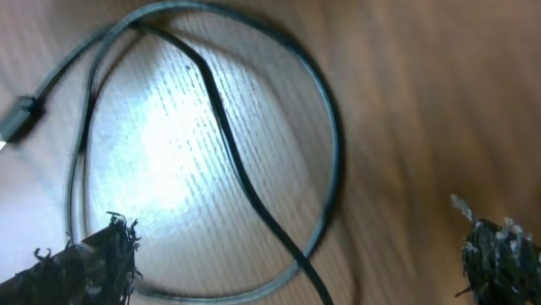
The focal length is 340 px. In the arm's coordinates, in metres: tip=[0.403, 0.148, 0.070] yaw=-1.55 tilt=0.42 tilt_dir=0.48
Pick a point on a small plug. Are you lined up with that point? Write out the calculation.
Small plug: pixel (21, 118)
Where the gripper would land: (321, 190)
Error right in the picture: about -0.189 m
Error up in the picture: about 0.037 m
Picture right, in the arm's axes = (cos(yaw), sin(yaw)) = (cos(-1.55), sin(-1.55)) = (0.021, -1.000)
Picture up, in the arm's axes = (-sin(yaw), cos(yaw)) = (1.000, 0.021)
Move = error right * picture right + error up * picture up = -0.189 * (0.021, -1.000) + 0.037 * (1.000, 0.021) = (0.033, 0.190) m
Goal = tip + move = (0.403, 0.148) + (0.033, 0.190) = (0.436, 0.338) m
Length of the move = sqrt(0.033^2 + 0.190^2) = 0.193 m
Lined up (within 0.02 m)? 0.193 >= 0.02, so no
